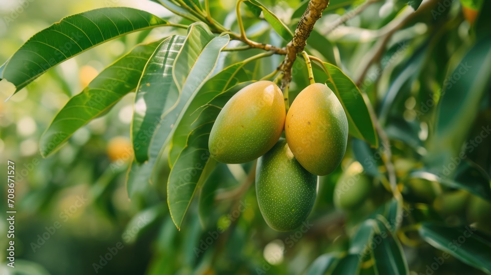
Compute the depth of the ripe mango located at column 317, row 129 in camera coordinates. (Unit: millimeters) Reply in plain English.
The ripe mango located at column 317, row 129 lies at roughly 554 mm from the camera.
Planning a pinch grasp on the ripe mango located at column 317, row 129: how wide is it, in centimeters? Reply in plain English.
From the image, the width of the ripe mango located at column 317, row 129 is estimated at 7.0 cm.
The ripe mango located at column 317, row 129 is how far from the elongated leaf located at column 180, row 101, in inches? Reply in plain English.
The direct distance between the elongated leaf located at column 180, row 101 and the ripe mango located at column 317, row 129 works out to 6.0 in.
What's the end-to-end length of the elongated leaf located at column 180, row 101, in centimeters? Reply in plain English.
The maximum extent of the elongated leaf located at column 180, row 101 is roughly 18.9 cm.
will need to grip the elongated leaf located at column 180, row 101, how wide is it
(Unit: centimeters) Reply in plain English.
Width-wise, the elongated leaf located at column 180, row 101 comes in at 5.7 cm.
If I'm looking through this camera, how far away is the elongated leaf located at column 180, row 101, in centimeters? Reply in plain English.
The elongated leaf located at column 180, row 101 is at a depth of 52.5 cm.
